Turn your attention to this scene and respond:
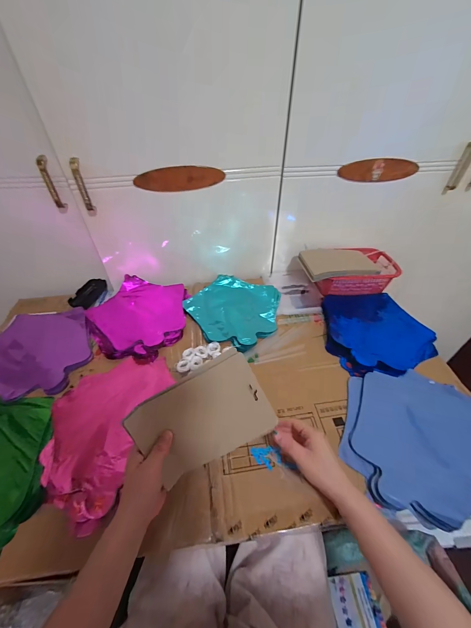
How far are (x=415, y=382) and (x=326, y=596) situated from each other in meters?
0.397

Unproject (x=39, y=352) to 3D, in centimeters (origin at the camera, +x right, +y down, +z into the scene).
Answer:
(-41.6, 8.3, 56.8)

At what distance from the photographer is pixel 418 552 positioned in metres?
0.572

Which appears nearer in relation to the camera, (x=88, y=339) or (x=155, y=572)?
(x=155, y=572)

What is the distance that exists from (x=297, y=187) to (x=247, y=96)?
0.222m

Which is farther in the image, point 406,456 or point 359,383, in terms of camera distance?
point 359,383

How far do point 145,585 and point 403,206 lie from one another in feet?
3.150

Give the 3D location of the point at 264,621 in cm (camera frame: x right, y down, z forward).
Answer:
(4.5, 47.4, 41.2)

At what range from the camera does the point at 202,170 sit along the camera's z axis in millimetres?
579

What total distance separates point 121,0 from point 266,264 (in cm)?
57.8

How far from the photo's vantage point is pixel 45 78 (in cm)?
45.0

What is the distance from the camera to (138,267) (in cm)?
71.1

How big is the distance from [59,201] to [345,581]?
108.6 cm

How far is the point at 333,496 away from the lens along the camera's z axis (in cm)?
35.2

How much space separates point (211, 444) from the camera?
1.203ft

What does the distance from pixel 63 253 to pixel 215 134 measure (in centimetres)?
84.2

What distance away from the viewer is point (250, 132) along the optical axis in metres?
0.626

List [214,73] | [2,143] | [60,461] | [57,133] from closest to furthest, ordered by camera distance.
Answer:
[60,461] < [57,133] < [214,73] < [2,143]

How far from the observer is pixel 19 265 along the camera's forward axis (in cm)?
96.1

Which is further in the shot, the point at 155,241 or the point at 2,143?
the point at 2,143

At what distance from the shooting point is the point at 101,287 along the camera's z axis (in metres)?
0.735

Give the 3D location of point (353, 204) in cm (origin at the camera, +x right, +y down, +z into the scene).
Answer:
(29.7, -27.6, 67.5)

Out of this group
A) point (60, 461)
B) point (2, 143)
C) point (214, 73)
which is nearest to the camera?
point (60, 461)
